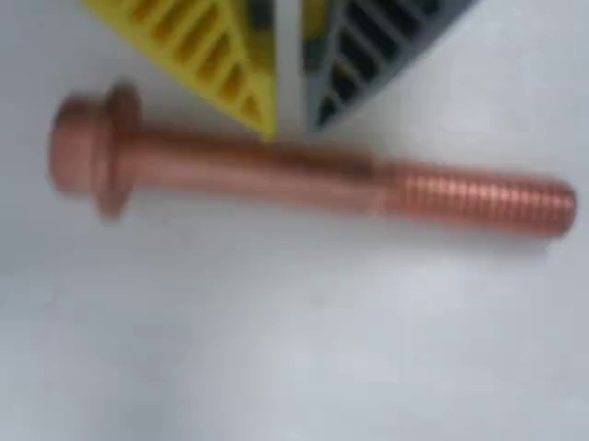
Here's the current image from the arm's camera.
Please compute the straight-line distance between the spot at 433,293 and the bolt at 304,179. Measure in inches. 2.6 in
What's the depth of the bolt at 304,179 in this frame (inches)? 5.7 in
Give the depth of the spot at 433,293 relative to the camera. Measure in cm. 15.8 cm
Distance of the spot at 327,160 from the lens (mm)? 147 mm
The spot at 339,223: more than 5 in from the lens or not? yes
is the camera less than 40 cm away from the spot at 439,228 yes
